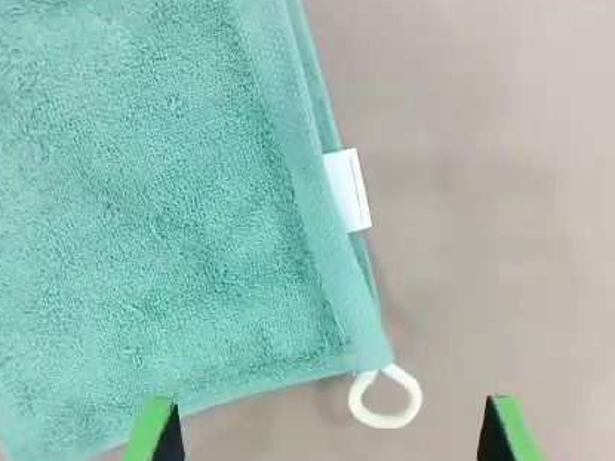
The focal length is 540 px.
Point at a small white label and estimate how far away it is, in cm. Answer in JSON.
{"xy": [344, 172], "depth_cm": 20.3}
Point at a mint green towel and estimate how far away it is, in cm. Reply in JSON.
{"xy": [91, 80], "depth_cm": 17.4}
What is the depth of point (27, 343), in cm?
18.8
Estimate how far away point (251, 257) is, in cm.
20.2
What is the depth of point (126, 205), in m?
0.187
